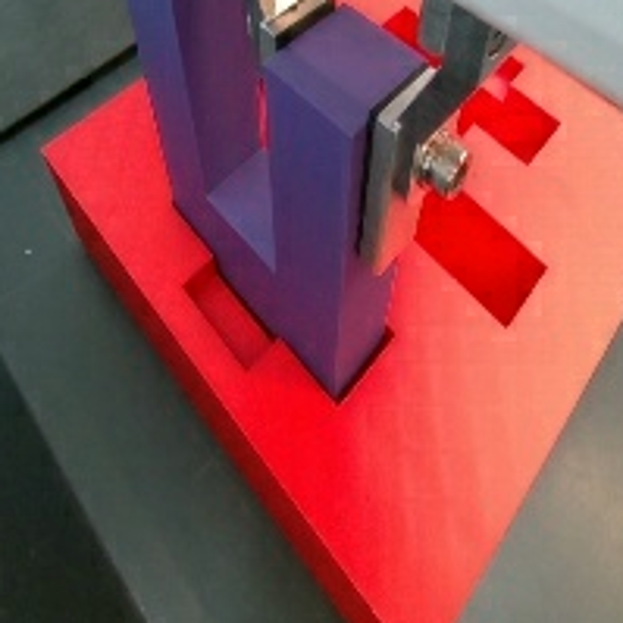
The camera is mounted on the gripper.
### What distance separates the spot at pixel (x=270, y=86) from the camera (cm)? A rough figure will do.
I'd say 13 cm.

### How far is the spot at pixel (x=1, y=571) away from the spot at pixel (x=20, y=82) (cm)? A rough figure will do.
25 cm or so.

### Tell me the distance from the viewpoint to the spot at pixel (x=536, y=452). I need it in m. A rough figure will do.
It's roughly 0.18 m from the lens.

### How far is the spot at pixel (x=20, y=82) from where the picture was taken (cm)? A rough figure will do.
I'd say 30 cm.

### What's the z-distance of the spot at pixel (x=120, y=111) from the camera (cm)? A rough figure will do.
Roughly 24 cm from the viewpoint.

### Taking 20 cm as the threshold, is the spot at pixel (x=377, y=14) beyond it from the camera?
Yes

